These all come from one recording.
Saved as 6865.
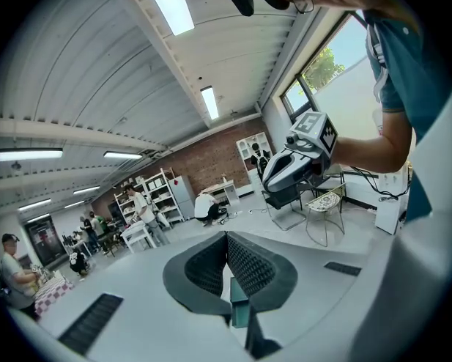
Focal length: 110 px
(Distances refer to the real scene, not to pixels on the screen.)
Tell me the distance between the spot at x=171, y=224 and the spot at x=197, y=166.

8.1 ft

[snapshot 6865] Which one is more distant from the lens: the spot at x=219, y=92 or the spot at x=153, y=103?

the spot at x=219, y=92

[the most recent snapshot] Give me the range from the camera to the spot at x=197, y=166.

14.1 ft

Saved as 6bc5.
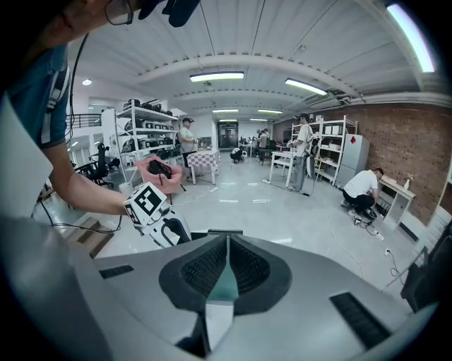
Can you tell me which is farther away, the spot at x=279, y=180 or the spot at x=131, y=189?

the spot at x=279, y=180

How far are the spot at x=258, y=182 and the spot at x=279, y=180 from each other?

2.3 ft

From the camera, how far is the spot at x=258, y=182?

9.4 ft

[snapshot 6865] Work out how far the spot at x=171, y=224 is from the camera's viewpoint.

12.6 ft

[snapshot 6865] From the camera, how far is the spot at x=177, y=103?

6.7 ft

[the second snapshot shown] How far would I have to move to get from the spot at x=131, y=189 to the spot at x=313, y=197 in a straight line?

13.6 ft

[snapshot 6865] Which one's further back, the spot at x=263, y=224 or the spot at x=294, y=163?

the spot at x=263, y=224

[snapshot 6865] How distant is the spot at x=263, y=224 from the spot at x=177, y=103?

10.7 ft

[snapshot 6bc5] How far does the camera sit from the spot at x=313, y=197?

6.6 ft

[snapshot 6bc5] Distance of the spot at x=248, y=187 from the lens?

8.5 ft

